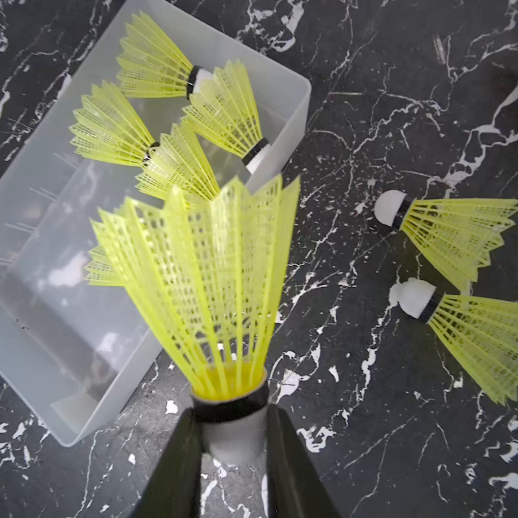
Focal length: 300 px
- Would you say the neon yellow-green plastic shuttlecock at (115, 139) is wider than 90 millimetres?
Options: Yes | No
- No
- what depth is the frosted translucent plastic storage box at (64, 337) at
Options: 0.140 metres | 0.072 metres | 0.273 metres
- 0.273 metres
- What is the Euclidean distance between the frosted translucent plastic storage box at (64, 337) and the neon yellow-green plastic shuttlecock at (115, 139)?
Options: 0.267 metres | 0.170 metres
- 0.170 metres
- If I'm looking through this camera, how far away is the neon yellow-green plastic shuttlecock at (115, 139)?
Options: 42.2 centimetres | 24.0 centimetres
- 24.0 centimetres
